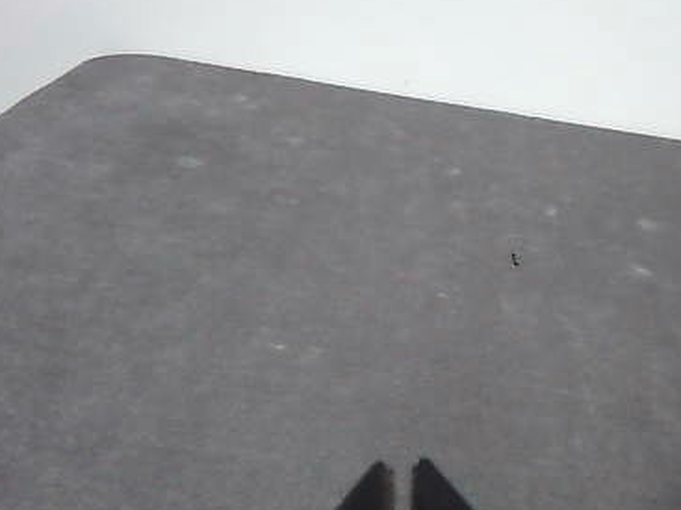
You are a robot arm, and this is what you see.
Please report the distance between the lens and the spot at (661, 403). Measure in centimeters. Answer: 37.4
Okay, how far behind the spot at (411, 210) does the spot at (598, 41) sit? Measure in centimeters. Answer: 16.2
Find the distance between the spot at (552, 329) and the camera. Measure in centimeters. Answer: 42.1
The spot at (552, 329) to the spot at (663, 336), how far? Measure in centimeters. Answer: 6.0
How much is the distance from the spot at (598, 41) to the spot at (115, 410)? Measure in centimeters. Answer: 52.5
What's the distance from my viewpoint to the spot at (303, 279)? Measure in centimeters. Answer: 43.9
